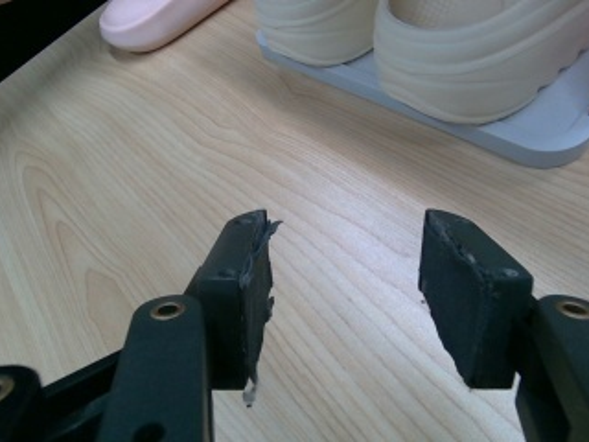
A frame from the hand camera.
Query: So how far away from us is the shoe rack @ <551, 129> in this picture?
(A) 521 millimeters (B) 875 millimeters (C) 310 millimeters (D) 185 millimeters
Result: (D)
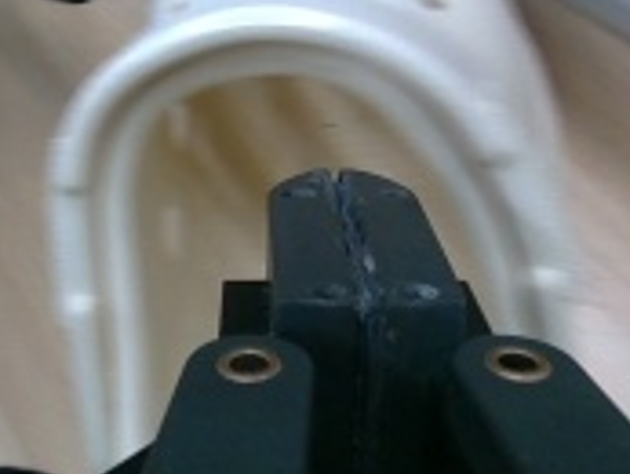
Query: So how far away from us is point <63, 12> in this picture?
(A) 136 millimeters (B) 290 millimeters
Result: (B)
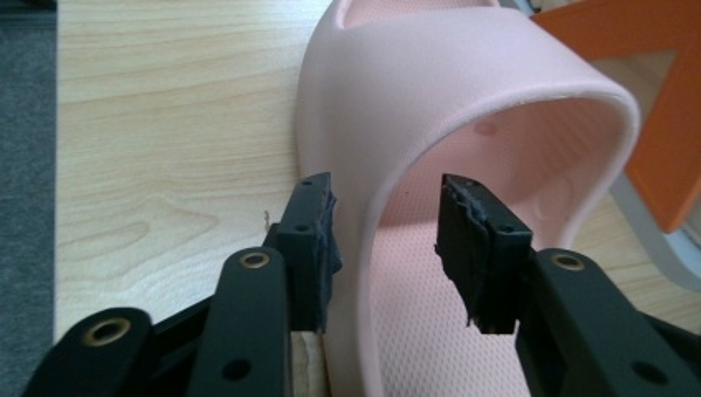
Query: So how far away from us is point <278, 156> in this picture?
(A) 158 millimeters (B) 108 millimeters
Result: (A)
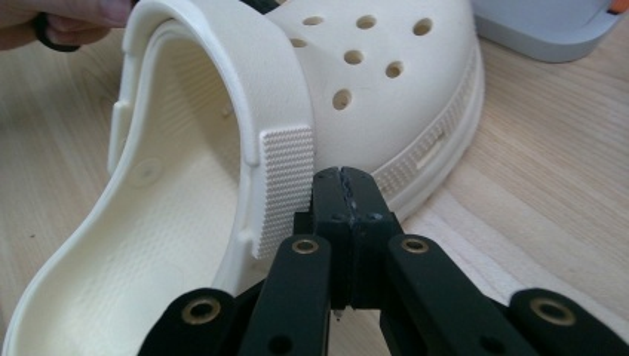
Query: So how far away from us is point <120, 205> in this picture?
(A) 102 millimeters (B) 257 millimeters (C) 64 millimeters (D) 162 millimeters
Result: (D)
